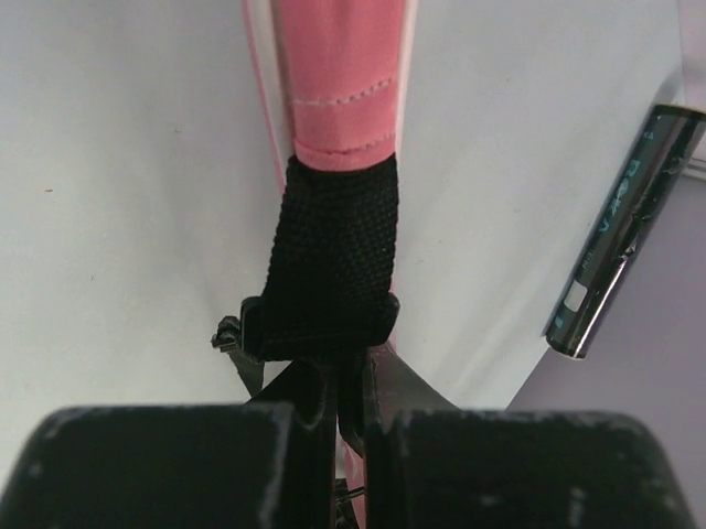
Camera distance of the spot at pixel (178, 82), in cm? 23 cm.
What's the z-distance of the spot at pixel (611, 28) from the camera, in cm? 45 cm.
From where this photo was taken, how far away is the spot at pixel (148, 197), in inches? 10 in.
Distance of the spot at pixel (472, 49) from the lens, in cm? 34 cm.
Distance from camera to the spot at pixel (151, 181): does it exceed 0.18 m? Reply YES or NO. YES.
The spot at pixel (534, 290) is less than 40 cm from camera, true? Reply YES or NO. NO.
